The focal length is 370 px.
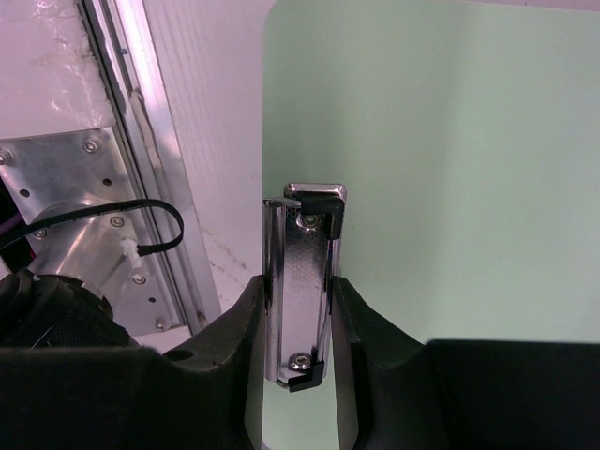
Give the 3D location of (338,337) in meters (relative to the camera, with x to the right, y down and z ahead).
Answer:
(0.009, 0.030, 0.102)

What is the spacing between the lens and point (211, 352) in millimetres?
75

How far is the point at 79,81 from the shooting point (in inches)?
9.60

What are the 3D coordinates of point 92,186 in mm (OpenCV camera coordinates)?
(-155, -30, 267)

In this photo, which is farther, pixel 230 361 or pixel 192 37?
pixel 192 37

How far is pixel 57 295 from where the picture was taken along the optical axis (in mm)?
192

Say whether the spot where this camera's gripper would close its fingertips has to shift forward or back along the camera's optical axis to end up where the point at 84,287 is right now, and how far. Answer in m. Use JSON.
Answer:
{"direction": "forward", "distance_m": 0.090}

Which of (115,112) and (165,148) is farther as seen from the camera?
(165,148)

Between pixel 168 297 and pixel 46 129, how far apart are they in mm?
173

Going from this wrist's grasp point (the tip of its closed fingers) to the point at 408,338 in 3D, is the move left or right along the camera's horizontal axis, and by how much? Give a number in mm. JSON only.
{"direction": "right", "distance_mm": 25}

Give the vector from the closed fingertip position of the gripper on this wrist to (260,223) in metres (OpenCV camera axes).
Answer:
(-0.038, -0.027, 0.182)

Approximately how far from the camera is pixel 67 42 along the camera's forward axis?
23.3cm

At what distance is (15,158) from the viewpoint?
0.243 meters

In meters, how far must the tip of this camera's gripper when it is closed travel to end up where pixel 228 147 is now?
0.177

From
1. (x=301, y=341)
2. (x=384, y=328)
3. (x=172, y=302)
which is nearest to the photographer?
(x=384, y=328)

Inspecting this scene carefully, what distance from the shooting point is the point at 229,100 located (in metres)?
0.273

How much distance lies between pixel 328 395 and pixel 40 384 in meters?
0.173

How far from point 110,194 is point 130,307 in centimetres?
10.5

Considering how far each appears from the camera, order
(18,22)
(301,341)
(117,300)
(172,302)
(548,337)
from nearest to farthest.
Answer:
(301,341) → (548,337) → (18,22) → (117,300) → (172,302)

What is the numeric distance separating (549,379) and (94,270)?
280 mm

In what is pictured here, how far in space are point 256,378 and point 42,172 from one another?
0.792 ft

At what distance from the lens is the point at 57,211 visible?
0.873 ft

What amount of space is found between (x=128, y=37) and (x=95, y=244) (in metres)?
0.147

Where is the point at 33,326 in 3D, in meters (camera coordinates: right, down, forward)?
(-0.129, 0.047, 0.173)

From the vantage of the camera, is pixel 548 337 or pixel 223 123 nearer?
pixel 548 337

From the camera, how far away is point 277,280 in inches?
5.66

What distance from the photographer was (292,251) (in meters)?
0.139
